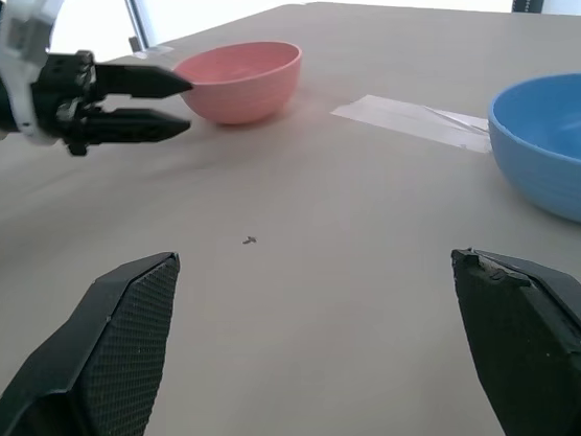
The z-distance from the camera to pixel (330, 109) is 41.8 cm.
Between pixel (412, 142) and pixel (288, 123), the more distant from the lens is pixel (288, 123).
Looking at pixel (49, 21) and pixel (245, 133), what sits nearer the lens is pixel (49, 21).
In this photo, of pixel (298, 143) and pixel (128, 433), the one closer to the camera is pixel (128, 433).
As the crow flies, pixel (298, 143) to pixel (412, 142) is 9.7 cm.
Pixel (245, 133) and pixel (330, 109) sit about 9.2 cm from each other.
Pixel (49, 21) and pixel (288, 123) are 21.3 cm apart.
